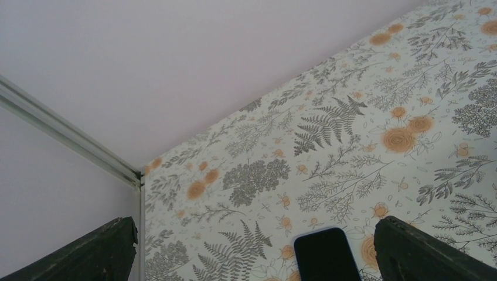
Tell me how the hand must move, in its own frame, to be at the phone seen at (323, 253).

9.4 cm right, 20.4 cm down, 16.8 cm forward

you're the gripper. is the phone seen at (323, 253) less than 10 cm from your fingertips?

no

